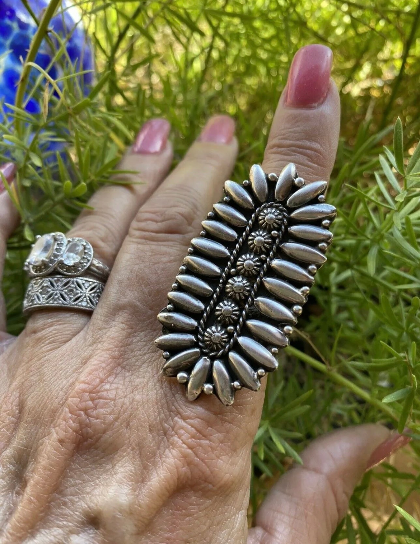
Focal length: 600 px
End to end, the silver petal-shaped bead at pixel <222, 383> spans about 11 millimeters.
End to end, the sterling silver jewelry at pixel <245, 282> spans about 59 millimeters.
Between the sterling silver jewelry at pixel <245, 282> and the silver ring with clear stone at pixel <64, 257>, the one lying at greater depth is the silver ring with clear stone.
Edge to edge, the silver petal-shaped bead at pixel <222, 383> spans 4 millimeters.
